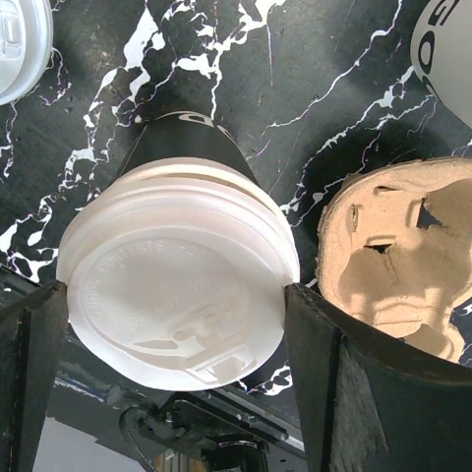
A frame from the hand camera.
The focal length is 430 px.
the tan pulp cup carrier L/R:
Right.
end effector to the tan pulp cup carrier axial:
82 millimeters.
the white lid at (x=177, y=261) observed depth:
139 millimeters.
